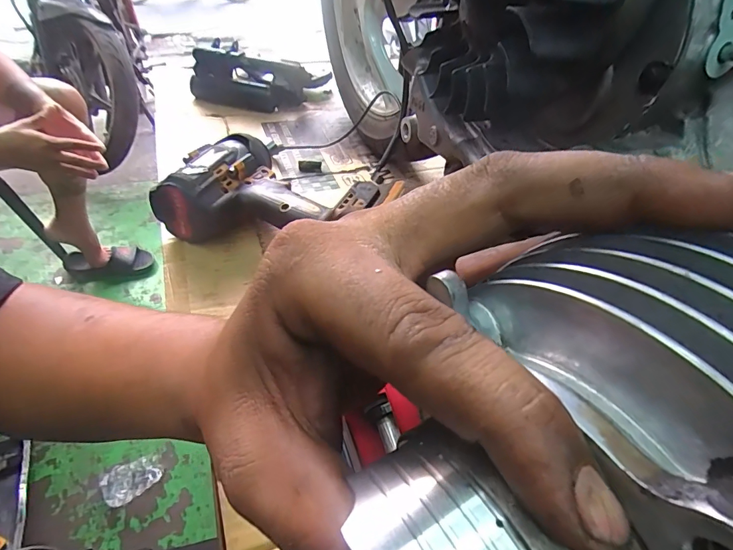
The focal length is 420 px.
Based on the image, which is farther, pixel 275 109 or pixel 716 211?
pixel 275 109

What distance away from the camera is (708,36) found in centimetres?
18.2

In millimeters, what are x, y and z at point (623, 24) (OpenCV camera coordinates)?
(111, -108, 182)

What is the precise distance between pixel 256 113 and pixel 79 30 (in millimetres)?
1342

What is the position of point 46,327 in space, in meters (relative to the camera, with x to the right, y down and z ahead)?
(-0.178, 0.029, 0.229)

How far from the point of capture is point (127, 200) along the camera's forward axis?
5.664ft

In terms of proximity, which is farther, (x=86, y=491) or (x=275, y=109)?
(x=86, y=491)

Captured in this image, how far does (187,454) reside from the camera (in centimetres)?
96.4

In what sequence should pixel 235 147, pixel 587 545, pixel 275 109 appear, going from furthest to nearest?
pixel 275 109 > pixel 235 147 > pixel 587 545

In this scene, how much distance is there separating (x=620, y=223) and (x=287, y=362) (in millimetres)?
85

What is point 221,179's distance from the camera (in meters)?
0.439

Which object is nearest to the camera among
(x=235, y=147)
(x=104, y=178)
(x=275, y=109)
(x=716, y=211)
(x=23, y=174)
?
(x=716, y=211)

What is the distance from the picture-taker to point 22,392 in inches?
8.84

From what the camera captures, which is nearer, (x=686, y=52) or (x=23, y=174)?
(x=686, y=52)

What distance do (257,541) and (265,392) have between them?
21.8cm

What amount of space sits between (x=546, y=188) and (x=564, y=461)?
0.058m

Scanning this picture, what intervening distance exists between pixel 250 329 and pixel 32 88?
1.179m

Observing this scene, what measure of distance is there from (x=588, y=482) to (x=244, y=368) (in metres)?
0.082

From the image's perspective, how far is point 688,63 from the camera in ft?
0.614

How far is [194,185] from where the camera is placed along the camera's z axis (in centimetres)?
41.1

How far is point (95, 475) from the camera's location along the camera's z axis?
0.923 meters

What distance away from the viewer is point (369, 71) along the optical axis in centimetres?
65.1

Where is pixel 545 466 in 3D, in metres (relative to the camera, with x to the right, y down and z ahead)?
(0.028, 0.030, 0.066)
